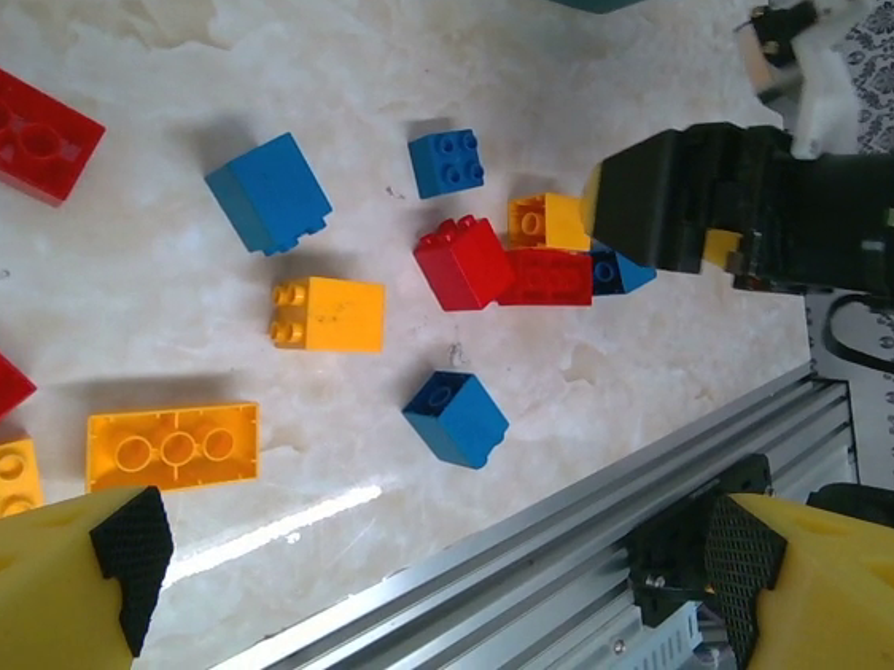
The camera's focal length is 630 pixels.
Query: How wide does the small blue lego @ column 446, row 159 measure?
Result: Around 3.5 cm
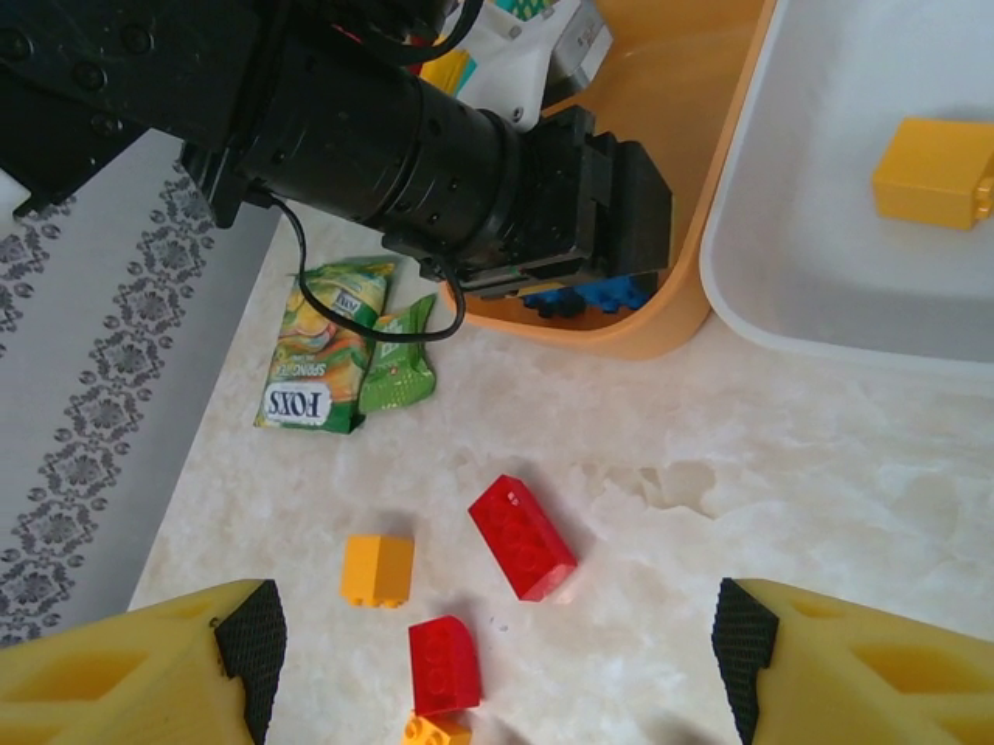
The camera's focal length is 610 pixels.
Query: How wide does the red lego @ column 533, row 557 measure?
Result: Around 3.6 cm
